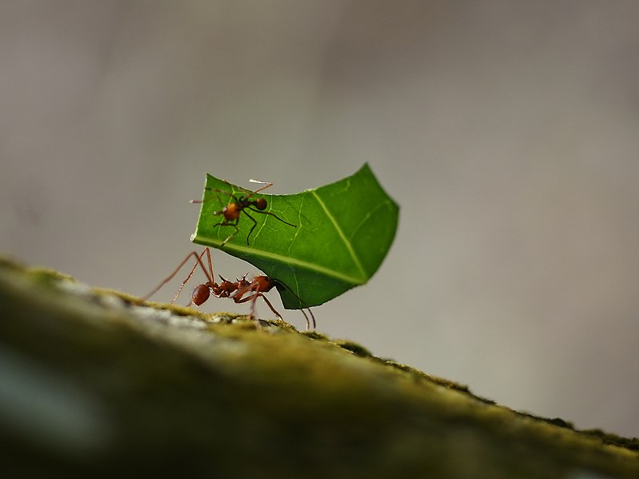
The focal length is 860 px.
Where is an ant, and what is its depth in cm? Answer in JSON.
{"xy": [227, 288], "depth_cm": 8.8}
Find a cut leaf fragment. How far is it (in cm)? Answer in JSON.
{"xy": [314, 237], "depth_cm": 6.9}
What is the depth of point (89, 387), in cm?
4.3
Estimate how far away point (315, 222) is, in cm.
6.8
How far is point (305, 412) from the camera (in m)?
0.045
